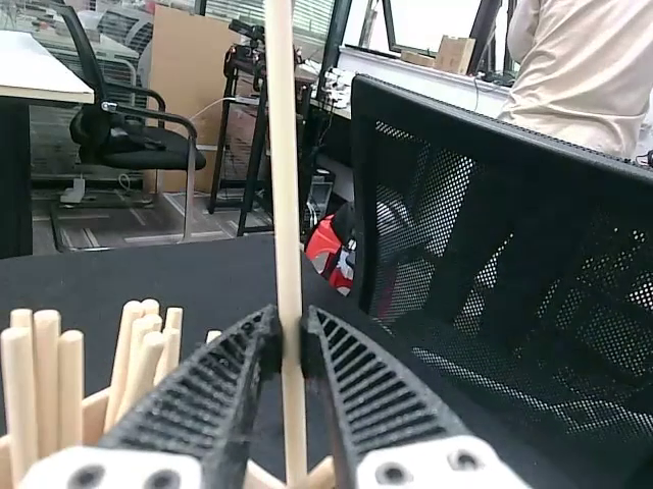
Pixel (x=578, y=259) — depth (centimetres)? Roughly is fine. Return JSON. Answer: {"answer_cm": 37}
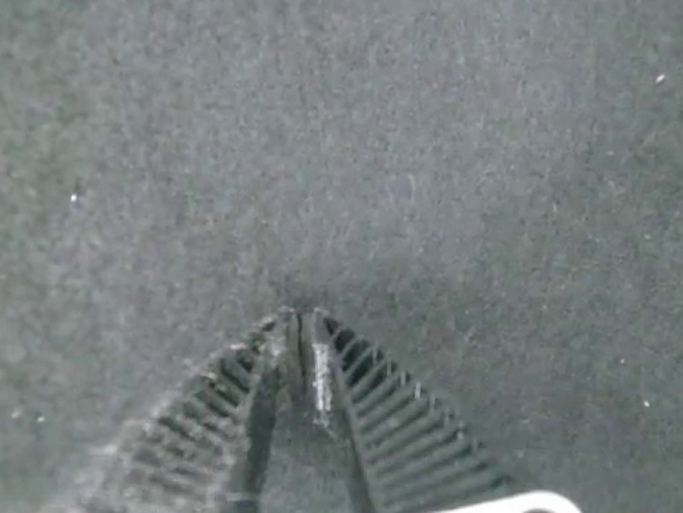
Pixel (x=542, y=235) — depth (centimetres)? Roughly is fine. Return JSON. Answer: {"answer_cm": 13}
